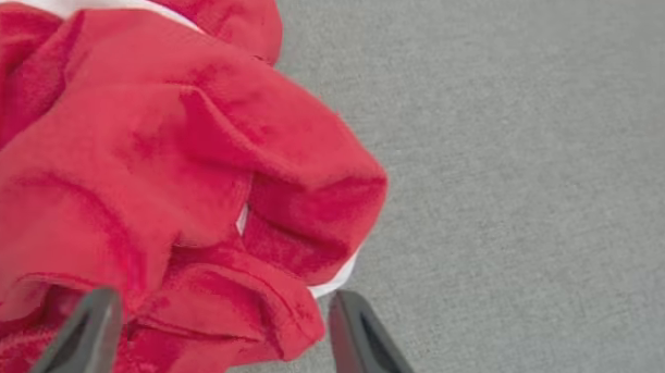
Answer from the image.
<question>Please verify whether the lens is less than 50mm from the clothing at pixel (101, 141). Yes or no?</question>
<answer>no</answer>
<question>depth check: pixel (533, 187) beyond pixel (481, 14)? Yes or no?</question>
<answer>no</answer>
<question>Work out how far the seat at pixel (569, 162) is from the camera's viewpoint. (Unit: mm)</question>
<answer>around 318mm</answer>
<question>Quick one: depth of pixel (269, 165)? (Unit: mm)</question>
<answer>around 155mm</answer>
<question>What's the front-to-back distance from pixel (37, 79) to pixel (644, 231), relative to the camera? (Unit: mm)</question>
<answer>around 157mm</answer>
<question>For this image, determine the depth of pixel (580, 151). (Unit: mm)</question>
<answer>around 326mm</answer>
<question>Along the viewing direction, how far away is pixel (353, 58)? (Unit: mm)</question>
<answer>around 300mm</answer>
